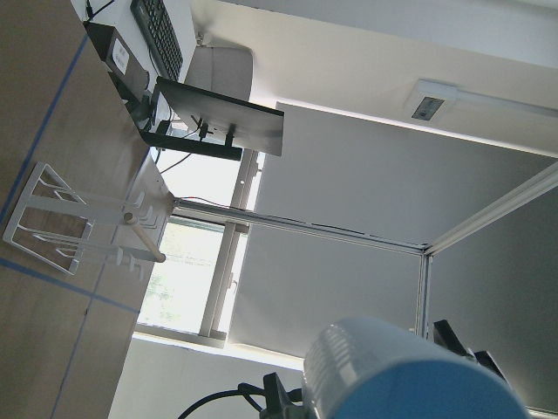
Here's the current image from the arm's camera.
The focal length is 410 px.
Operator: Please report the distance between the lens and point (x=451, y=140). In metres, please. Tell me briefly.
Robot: Point (x=451, y=140) lies at roughly 2.90 m from the camera.
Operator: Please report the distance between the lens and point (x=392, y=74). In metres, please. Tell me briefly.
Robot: Point (x=392, y=74) lies at roughly 2.45 m from the camera.
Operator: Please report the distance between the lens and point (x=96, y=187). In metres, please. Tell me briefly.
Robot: Point (x=96, y=187) lies at roughly 0.84 m from the camera.
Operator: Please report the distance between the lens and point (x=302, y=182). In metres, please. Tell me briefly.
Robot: Point (x=302, y=182) lies at roughly 2.78 m from the camera.
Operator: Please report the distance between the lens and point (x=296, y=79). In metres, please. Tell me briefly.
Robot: Point (x=296, y=79) lies at roughly 2.67 m from the camera.
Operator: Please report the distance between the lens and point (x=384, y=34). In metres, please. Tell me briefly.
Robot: Point (x=384, y=34) lies at roughly 2.16 m from the camera.
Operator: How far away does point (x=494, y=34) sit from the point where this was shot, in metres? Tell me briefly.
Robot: The camera depth at point (x=494, y=34) is 2.19 m.
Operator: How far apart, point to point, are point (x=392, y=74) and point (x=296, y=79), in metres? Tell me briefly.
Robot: Between point (x=392, y=74) and point (x=296, y=79), the distance is 0.61 m.
